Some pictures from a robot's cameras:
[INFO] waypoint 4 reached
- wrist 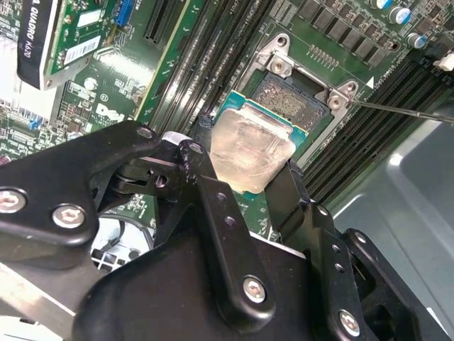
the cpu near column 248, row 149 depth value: 142 mm
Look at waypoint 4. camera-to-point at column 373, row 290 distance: 96 mm
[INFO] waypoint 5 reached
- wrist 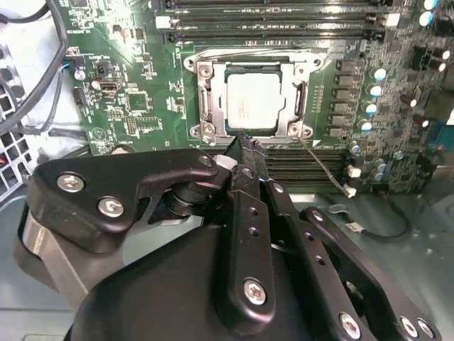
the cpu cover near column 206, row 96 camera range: 216 mm
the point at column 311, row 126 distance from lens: 232 mm
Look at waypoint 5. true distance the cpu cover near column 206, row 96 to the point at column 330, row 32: 98 mm
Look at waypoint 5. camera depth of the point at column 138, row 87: 221 mm
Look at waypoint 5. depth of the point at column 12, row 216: 249 mm
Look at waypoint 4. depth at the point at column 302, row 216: 118 mm
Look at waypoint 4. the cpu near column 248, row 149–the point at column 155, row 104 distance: 74 mm
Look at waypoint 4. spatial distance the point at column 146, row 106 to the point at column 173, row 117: 32 mm
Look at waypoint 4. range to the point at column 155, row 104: 180 mm
